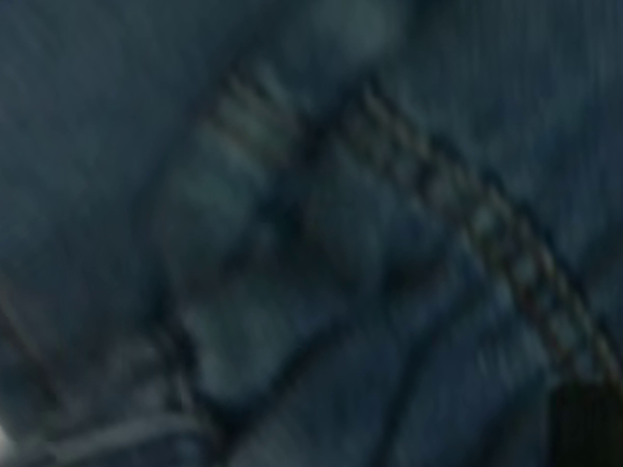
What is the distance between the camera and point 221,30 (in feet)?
0.766

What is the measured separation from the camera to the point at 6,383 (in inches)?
9.69

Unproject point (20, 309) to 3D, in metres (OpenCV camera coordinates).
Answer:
(-0.056, 0.015, 0.243)

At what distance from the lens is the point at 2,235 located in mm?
242

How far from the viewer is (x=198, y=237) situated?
0.233m

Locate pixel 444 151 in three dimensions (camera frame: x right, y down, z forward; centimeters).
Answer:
(2.4, -1.5, 21.6)

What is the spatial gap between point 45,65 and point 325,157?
58 millimetres

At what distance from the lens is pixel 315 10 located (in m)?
0.229

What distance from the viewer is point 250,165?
230 mm

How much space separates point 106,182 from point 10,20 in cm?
3.6

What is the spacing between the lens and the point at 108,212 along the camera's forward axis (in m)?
0.238

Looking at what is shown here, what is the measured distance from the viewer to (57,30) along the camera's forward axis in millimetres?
239

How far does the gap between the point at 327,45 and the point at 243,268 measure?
45 millimetres

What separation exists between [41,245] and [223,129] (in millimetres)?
42

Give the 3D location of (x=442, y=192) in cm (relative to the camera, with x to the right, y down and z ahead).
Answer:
(2.4, -0.7, 21.6)

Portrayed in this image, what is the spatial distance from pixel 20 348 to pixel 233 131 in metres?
0.060

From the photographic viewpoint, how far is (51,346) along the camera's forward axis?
24.1cm

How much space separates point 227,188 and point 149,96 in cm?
2.4
